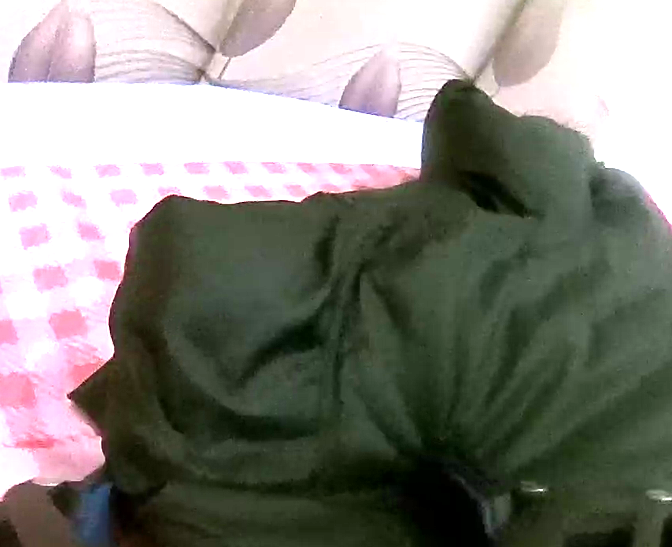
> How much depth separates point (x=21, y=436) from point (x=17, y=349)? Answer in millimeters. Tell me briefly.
The camera's distance to point (x=17, y=349) is greater than its distance to point (x=21, y=436) by 23 mm.
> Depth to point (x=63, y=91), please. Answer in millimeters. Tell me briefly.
Measured from the camera, point (x=63, y=91) is 318 mm away.
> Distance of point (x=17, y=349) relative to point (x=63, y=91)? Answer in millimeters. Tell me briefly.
The straight-line distance between point (x=63, y=91) and point (x=17, y=349) is 217 mm.
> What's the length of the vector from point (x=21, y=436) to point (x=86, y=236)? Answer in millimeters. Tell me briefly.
A string stretched from point (x=21, y=436) to point (x=86, y=236) would measure 102 mm.
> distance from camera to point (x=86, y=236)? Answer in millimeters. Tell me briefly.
Seen from the camera, point (x=86, y=236) lies at a depth of 221 mm.
